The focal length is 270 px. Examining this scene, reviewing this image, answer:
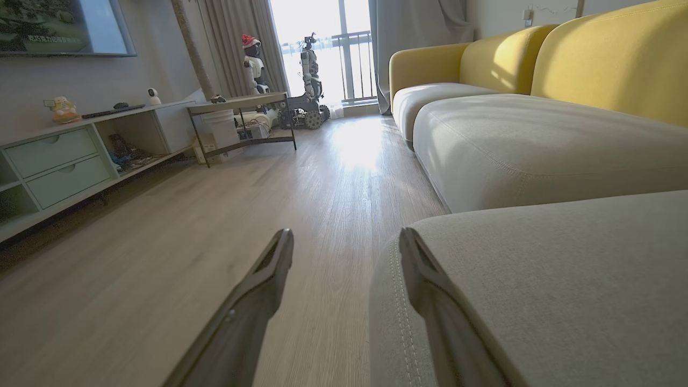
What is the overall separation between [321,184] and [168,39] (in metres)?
2.293

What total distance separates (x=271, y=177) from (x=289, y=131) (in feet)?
4.948

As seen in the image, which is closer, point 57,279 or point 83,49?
point 57,279

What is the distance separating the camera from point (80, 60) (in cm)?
168.4

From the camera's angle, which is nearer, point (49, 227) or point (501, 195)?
point (501, 195)

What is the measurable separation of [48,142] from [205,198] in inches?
28.95

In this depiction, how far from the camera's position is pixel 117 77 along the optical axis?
1.936m

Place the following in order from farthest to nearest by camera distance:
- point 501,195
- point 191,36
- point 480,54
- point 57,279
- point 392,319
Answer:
1. point 191,36
2. point 480,54
3. point 57,279
4. point 501,195
5. point 392,319

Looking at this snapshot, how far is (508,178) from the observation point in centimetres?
54.3

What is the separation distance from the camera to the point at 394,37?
305.6 cm

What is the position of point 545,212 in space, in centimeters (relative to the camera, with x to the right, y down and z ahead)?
(25.7, 2.5, 33.4)

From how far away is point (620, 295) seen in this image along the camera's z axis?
20.1 centimetres

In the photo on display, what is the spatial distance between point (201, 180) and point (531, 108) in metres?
1.867

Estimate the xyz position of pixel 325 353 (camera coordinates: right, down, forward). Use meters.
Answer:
(-0.037, 0.350, 0.579)

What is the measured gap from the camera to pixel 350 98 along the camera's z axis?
3679mm

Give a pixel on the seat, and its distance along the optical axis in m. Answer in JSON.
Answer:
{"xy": [537, 280], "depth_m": 0.234}

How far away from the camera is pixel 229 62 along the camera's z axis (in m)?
3.227

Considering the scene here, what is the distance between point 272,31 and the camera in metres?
3.178
